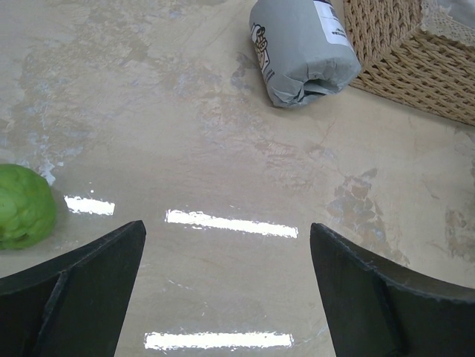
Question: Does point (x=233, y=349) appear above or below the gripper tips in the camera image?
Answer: Point (x=233, y=349) appears below the gripper tips in the camera image.

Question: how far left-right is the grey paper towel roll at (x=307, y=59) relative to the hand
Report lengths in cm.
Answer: Around 8.1 cm right.

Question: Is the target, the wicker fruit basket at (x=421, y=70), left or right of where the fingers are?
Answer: Right!

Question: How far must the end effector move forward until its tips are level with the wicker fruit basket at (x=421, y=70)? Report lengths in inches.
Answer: About 12.0 in, forward only.

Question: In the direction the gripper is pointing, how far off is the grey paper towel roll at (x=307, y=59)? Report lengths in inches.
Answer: 9.0 in in the pointing direction.

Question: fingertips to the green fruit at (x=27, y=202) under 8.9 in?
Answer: yes

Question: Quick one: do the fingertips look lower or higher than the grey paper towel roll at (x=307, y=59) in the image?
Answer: In the image, the fingertips appear lower than the grey paper towel roll at (x=307, y=59).

